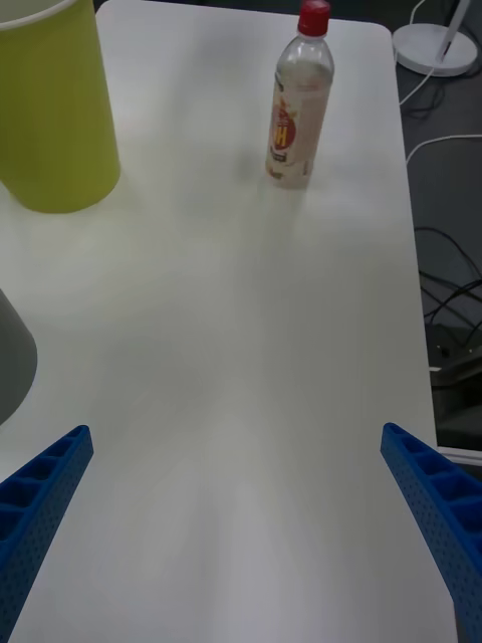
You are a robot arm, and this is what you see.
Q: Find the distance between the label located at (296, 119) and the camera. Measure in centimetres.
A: It's about 44.5 cm away.
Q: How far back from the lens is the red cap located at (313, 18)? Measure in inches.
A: I'd say 14.5 in.
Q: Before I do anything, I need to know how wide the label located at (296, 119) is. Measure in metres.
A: 0.060 m wide.
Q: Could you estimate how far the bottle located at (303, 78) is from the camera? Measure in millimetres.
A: I'd estimate 404 mm.
